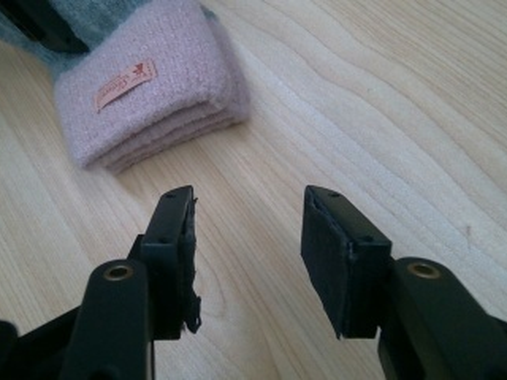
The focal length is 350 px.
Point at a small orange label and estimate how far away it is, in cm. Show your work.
Position in the image: (140, 73)
Endpoints: (96, 100), (154, 65)
Size in pixels = √((154 − 96)² + (100 − 65)²) = 68 px
True size ≈ 3.3 cm
Depth = focal length × true size / size in pixels = 350 × 3.3 / 68 = 17.0 cm
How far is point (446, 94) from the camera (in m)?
0.158
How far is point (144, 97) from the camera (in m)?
0.153
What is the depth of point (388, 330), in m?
0.068
